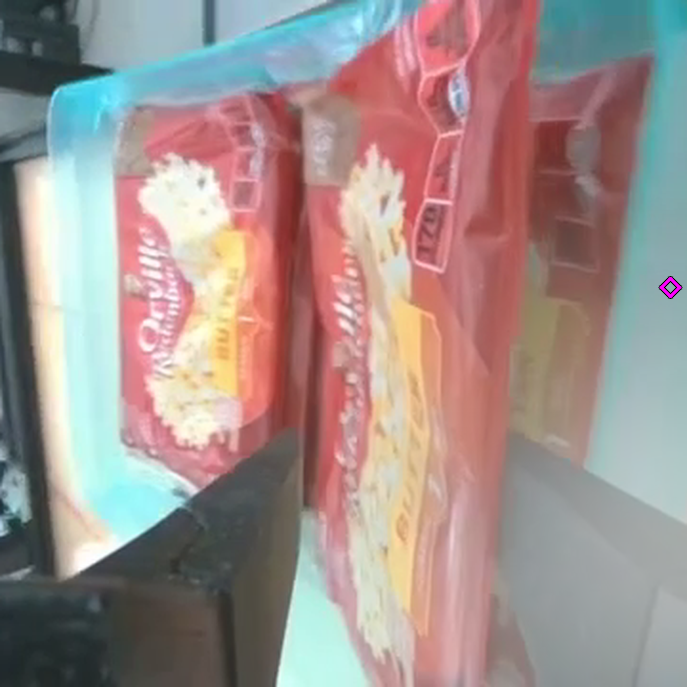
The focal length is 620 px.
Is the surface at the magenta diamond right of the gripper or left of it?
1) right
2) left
1)
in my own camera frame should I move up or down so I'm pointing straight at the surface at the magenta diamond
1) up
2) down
1)
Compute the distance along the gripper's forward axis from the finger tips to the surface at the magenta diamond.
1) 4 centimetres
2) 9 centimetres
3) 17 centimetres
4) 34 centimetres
1)
